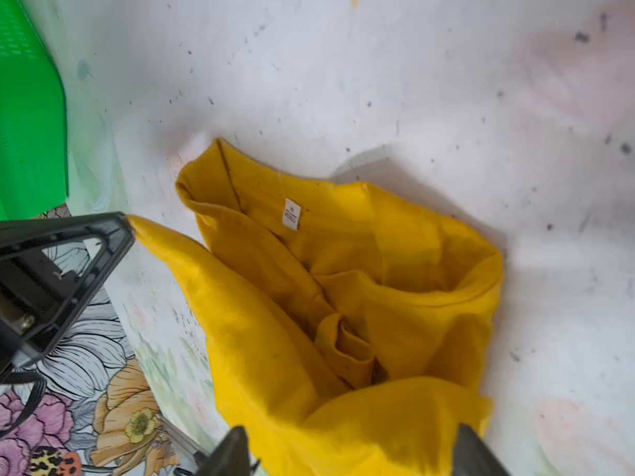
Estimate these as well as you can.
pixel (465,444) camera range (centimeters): 7.9
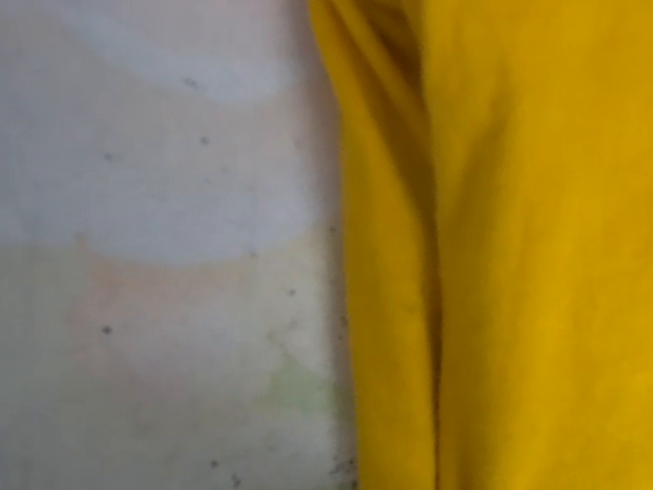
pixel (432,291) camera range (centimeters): 7.8
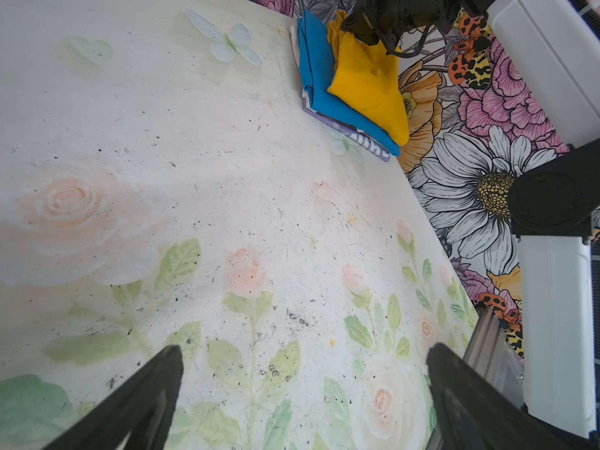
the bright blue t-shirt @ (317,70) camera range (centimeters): 41.7
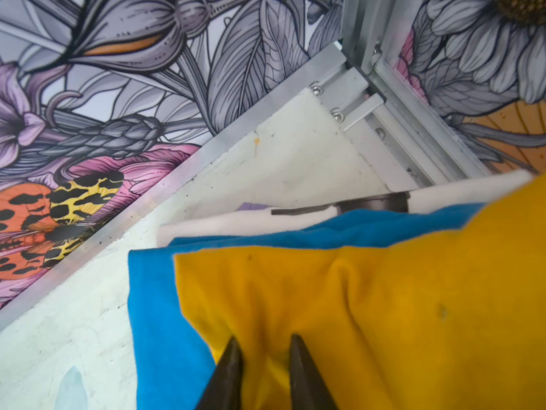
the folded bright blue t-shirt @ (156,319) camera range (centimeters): 13.0
